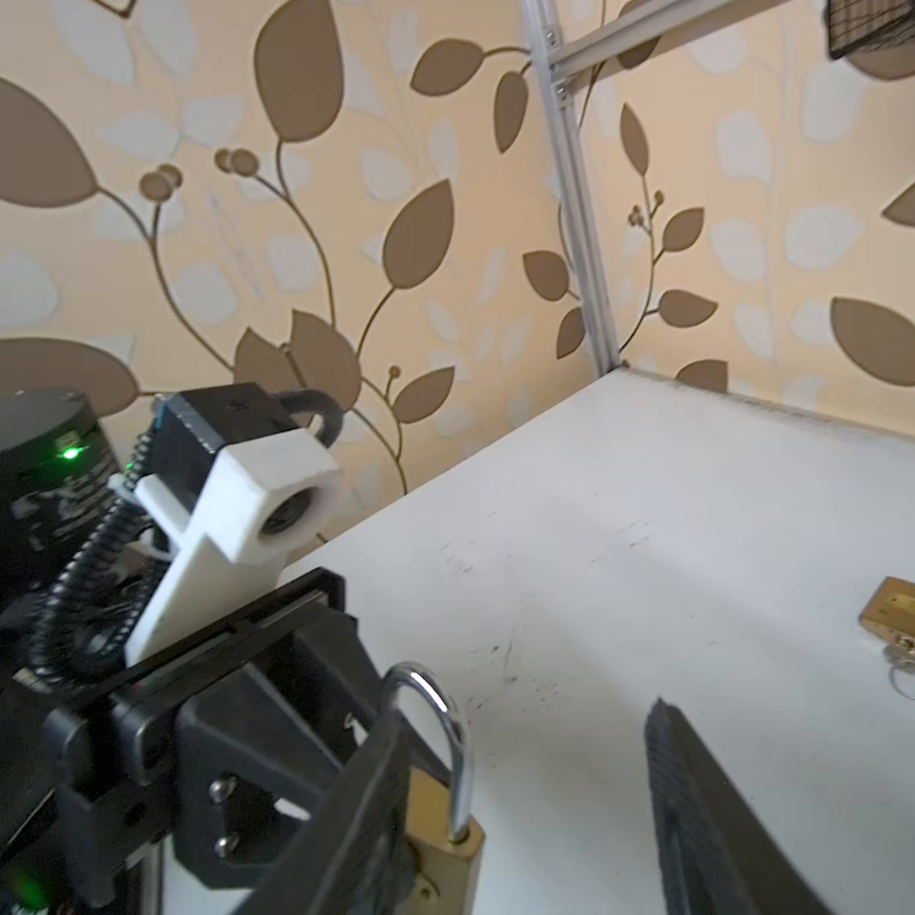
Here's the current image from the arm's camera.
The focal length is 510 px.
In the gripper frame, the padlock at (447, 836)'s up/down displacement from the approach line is 7.3 cm down.
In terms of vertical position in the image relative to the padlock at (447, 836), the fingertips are further up.
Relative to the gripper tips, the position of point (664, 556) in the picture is higher.
